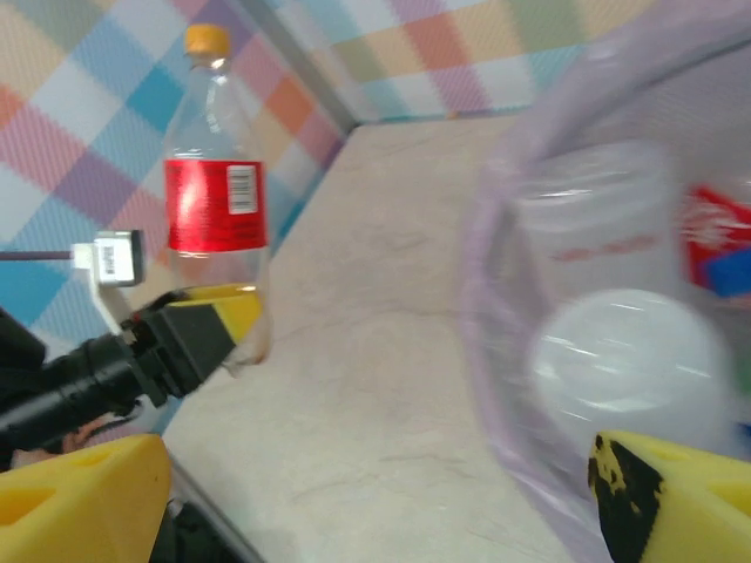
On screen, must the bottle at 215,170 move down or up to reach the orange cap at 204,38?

up

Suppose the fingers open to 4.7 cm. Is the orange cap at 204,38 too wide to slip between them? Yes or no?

No.

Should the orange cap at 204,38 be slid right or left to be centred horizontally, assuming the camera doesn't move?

right

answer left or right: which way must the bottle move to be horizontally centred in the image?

right

